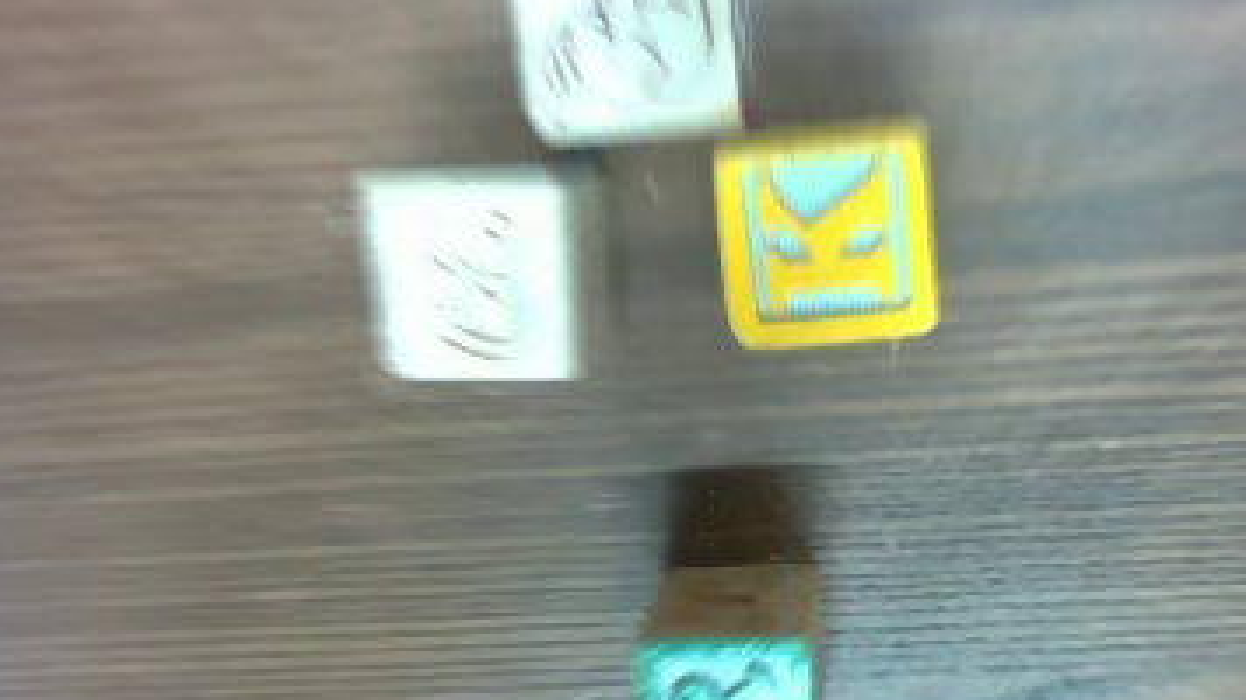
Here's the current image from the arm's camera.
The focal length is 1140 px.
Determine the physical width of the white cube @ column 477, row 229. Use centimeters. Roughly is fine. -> 3 centimeters
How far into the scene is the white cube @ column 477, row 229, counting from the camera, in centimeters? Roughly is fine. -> 17 centimeters
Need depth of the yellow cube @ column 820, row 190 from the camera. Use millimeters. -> 163 millimeters
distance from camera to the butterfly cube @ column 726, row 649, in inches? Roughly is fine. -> 7 inches
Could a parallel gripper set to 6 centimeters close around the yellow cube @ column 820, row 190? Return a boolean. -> true
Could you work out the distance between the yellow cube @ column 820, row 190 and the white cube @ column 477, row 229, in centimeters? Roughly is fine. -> 5 centimeters
